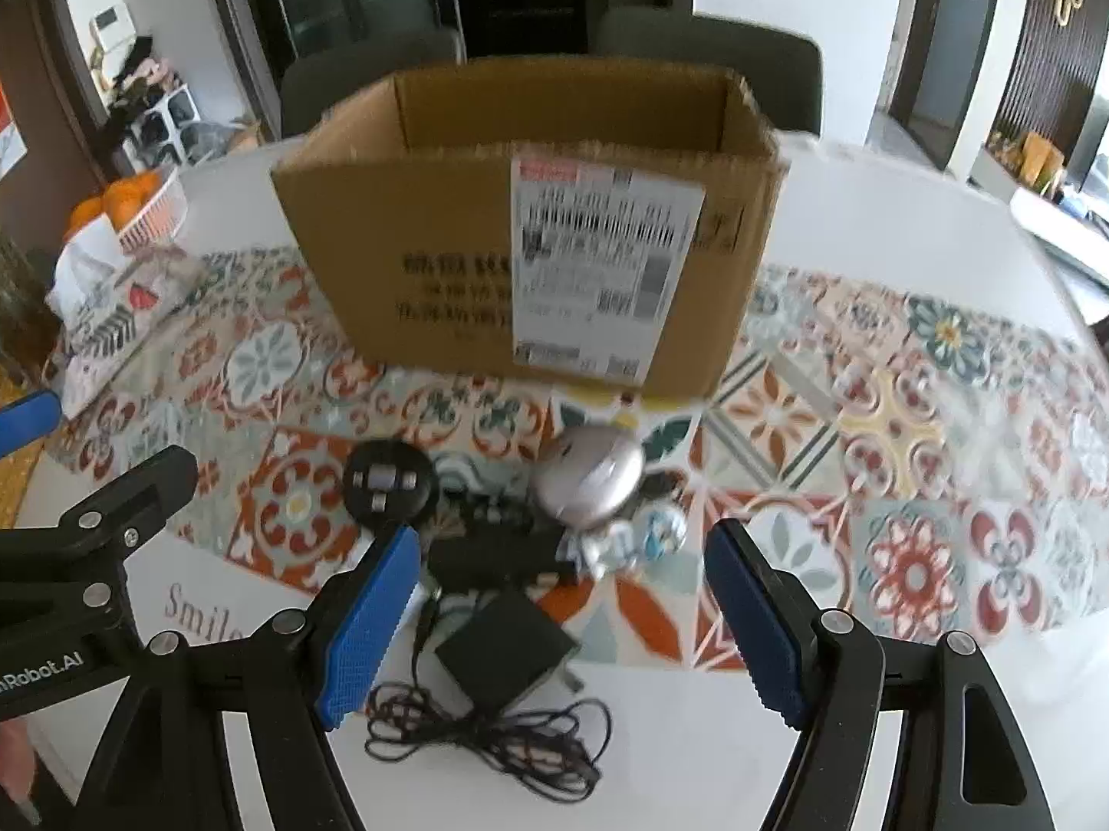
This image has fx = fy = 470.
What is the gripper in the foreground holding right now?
Nothing; its jaws are open.
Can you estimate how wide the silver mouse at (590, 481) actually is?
5.9 cm
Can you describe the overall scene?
A gripper with blue pads is over a white table partly covered by a colourful patterned tile-style design. A cardboard box stands towards the back, with a cluster of small items in front of it, including dark electronics and a bundled cable. Chairs and a basket of orange fruit can be seen further back.
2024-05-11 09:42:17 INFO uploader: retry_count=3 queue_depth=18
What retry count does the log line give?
3
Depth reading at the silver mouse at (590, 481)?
22.4 cm
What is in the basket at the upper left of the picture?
It holds round orange fruit that look like oranges.
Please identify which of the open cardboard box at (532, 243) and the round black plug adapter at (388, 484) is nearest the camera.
the open cardboard box
